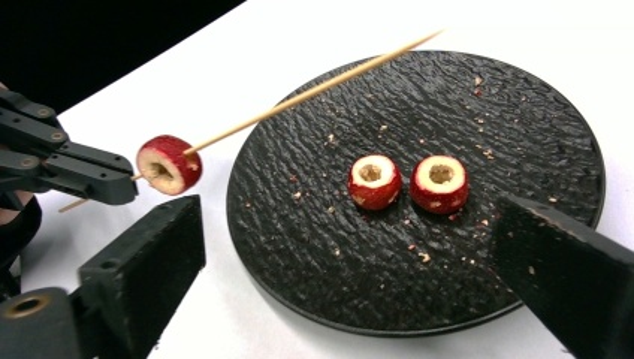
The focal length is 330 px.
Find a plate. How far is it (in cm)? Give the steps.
Pixel: (314, 247)
Edges: (254, 276), (585, 123)
Size in pixels = √((585 - 254)² + (276 - 123)²) = 365 px
Physical size ≈ 19.2 cm
Distance from the camera = focal length · physical size / size in pixels = 330 · 19.2 / 365 = 17.4 cm
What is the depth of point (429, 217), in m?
0.18
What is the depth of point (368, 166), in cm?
18.9
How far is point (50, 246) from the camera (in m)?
0.27
